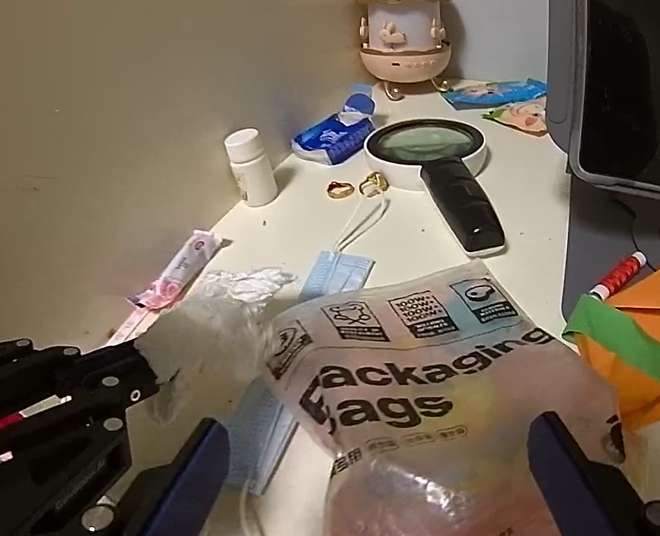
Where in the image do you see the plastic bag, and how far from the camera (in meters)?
(425, 411), 0.170 meters

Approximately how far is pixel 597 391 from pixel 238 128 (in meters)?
0.34

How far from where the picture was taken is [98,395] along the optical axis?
0.484 feet

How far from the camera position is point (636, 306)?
0.21 m

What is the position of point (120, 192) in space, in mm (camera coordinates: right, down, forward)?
(-146, -54, 290)

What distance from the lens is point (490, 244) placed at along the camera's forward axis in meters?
0.27

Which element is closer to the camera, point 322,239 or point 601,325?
point 601,325

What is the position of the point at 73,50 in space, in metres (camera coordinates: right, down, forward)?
(-0.162, -0.137, 0.228)

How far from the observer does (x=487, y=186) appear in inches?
13.83

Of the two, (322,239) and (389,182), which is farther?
(389,182)

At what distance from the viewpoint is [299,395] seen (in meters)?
0.19

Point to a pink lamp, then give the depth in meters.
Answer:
(403, 16), 0.453 meters

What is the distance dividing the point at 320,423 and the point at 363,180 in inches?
9.49

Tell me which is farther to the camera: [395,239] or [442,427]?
[395,239]

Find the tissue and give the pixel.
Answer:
(253, 285)

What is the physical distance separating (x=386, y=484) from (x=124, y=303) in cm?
24.5

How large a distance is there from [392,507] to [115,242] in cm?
25.3

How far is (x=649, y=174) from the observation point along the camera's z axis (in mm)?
206

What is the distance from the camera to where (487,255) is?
0.949 feet

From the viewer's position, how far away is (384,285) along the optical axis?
270 mm

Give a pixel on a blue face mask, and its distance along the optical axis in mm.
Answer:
(337, 278), 297 mm
